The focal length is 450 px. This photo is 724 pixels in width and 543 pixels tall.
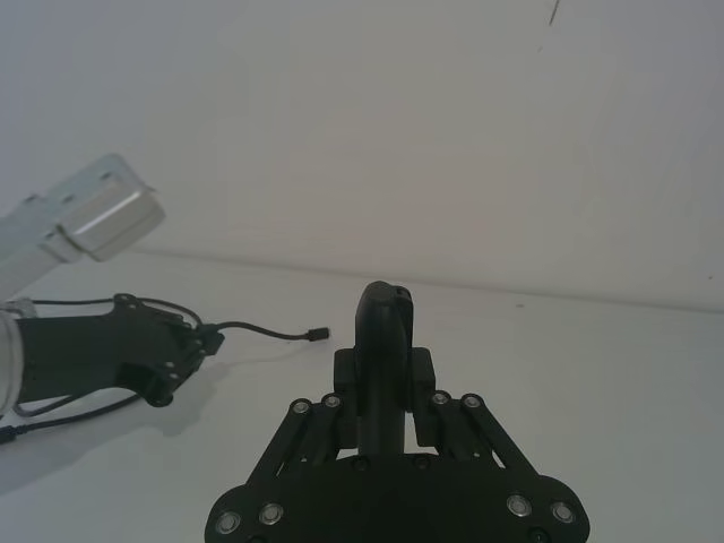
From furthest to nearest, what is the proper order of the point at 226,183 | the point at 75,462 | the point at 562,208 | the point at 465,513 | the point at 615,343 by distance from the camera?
1. the point at 226,183
2. the point at 562,208
3. the point at 615,343
4. the point at 75,462
5. the point at 465,513

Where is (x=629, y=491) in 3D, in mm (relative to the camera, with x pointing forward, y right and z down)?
(305, 185, 153)

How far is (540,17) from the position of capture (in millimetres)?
436

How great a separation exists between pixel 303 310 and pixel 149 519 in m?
0.27

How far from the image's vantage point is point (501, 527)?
94 mm

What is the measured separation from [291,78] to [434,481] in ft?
1.62

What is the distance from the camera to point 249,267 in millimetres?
614

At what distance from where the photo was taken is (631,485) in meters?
0.31

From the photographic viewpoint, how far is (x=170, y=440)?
343mm

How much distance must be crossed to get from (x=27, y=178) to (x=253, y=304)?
41.7cm

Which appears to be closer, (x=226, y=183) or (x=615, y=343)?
(x=615, y=343)

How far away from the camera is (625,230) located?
508mm

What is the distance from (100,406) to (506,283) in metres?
0.46

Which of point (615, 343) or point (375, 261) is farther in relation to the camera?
point (375, 261)

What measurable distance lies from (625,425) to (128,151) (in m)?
0.64

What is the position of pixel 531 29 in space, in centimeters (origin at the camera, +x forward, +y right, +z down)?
(44.2, 16.9, -24.1)

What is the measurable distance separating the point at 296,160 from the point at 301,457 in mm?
469

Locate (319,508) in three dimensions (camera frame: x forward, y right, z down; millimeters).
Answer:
(99, -10, 53)

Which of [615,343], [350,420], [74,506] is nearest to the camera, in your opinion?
[350,420]

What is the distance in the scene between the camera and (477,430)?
0.448 feet

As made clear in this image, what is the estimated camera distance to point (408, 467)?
0.363 feet

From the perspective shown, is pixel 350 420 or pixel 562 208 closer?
pixel 350 420

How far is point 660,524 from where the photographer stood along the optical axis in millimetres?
285
